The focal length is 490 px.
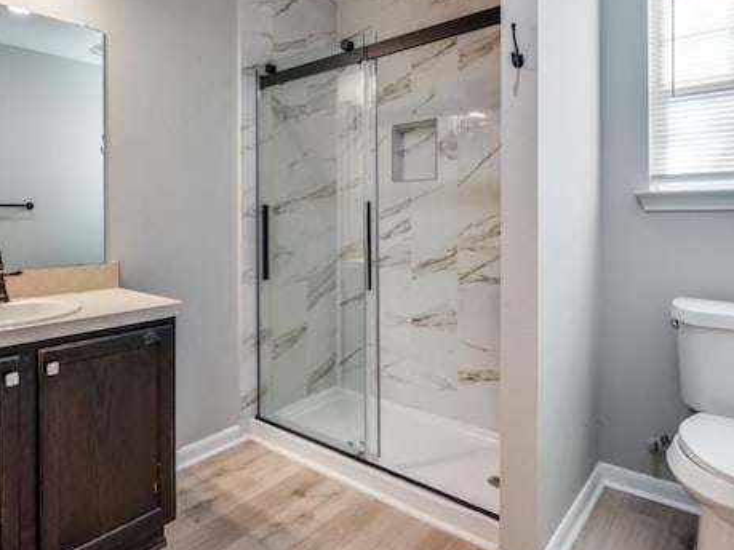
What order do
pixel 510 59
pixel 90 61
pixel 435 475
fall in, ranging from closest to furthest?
pixel 510 59
pixel 90 61
pixel 435 475

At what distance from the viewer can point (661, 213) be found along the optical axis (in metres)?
2.14

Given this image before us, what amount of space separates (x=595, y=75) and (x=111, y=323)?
2158 mm

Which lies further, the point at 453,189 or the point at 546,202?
the point at 453,189

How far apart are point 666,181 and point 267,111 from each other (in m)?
1.92

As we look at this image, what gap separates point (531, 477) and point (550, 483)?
176 millimetres

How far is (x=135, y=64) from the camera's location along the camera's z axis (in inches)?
79.5

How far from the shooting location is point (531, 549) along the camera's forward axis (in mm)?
1668

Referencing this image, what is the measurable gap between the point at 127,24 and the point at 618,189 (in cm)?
228

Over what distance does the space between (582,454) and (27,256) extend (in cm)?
235

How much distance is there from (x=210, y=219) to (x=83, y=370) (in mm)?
1079

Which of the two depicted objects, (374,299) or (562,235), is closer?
(562,235)

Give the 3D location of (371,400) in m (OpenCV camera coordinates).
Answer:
(0.01, 0.63, 2.56)

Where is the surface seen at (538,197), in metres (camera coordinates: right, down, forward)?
(0.52, -0.24, 1.53)

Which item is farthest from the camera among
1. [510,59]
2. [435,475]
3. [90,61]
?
[435,475]

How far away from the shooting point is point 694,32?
79.4 inches

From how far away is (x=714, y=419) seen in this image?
6.05ft

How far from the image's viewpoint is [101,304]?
1.69 meters

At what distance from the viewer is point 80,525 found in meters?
1.54

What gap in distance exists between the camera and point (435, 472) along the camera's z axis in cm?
236

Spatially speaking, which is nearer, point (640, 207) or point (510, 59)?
point (510, 59)

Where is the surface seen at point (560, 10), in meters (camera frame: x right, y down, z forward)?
(0.67, -0.92, 1.68)

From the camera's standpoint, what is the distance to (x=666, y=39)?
2073 mm
